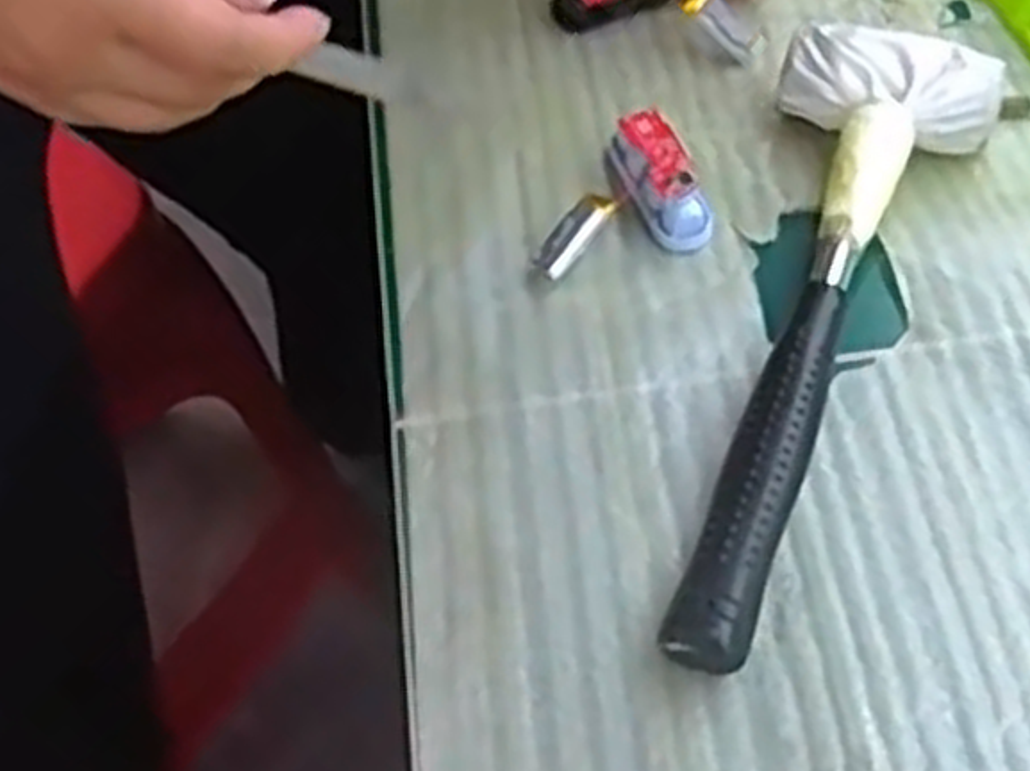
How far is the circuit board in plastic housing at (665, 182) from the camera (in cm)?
47.6
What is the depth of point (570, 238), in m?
0.459
